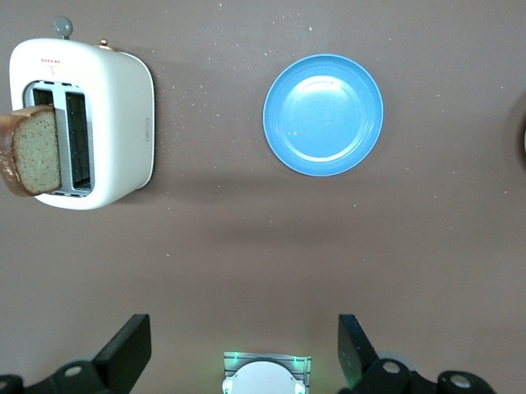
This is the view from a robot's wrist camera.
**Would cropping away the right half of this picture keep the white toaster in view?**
Yes.

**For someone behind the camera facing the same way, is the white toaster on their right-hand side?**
No.

